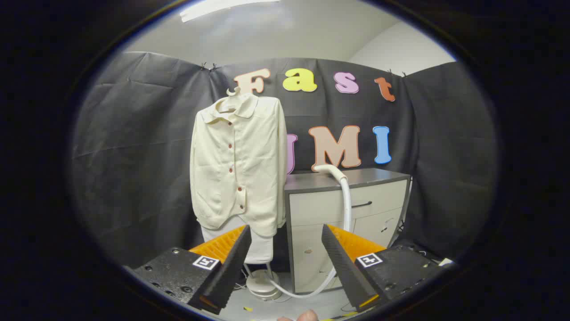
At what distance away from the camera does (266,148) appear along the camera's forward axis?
51.7 cm

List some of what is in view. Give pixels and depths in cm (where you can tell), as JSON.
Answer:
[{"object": "grey-topped cabinet", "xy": [320, 208], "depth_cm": 48.9}, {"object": "white stand", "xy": [263, 285]}, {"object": "hanger", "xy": [233, 91]}, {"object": "cream shirt", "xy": [238, 165], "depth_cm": 51.9}]

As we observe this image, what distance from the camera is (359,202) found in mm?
489

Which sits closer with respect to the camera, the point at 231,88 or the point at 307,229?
the point at 307,229

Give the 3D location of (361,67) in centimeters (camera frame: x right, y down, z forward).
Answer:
(62.1, -97.5, 84.2)

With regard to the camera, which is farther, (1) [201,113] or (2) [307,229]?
(1) [201,113]

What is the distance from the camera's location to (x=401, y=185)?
0.489 m

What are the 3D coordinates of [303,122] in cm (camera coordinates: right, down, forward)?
(8.9, -31.3, 87.6)

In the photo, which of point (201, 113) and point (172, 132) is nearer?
point (201, 113)

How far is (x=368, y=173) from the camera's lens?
0.638 meters

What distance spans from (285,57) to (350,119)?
75.2cm

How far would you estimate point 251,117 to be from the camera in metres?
0.520

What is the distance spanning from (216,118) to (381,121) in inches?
42.03

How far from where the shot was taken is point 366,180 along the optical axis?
1.668 ft

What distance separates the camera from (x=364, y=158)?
2.991 ft

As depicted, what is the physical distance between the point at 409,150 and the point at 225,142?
132.1 cm

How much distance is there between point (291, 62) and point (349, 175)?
1011 millimetres

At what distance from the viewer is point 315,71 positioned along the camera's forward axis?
844 millimetres
